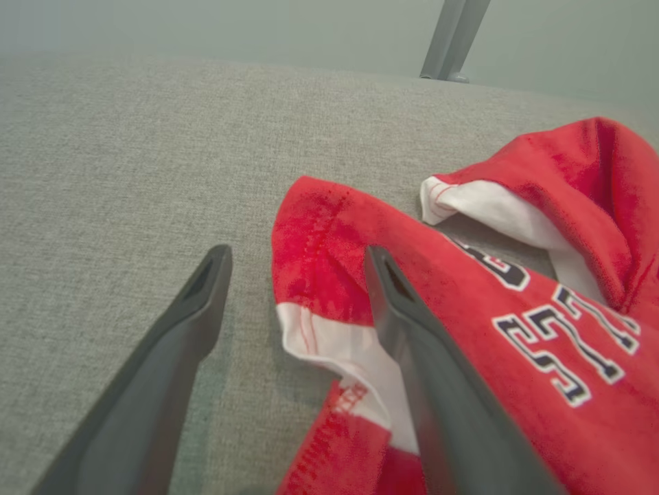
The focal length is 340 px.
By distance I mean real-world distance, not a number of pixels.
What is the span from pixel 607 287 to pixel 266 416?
0.424 feet

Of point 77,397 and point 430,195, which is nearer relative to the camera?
point 77,397

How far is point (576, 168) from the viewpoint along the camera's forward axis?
6.58 inches

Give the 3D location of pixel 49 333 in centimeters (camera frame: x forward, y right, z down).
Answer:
(10.7, -10.0, 3.1)

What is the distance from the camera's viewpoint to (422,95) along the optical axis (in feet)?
0.819

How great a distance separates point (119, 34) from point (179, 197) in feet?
1.769

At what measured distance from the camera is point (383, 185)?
174 mm

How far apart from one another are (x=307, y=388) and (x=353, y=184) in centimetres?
10.1

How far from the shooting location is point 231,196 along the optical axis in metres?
0.156

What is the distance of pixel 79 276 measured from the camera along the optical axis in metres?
0.121

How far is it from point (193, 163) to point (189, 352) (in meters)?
0.124

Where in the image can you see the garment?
(536, 310)

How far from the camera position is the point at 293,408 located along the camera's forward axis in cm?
10.8

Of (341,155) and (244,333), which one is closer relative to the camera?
(244,333)

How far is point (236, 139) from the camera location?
0.603ft

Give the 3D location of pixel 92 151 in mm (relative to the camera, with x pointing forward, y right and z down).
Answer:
(164, -128, -52)

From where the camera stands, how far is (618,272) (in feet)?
0.439

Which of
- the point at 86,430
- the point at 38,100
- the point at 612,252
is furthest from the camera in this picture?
the point at 38,100
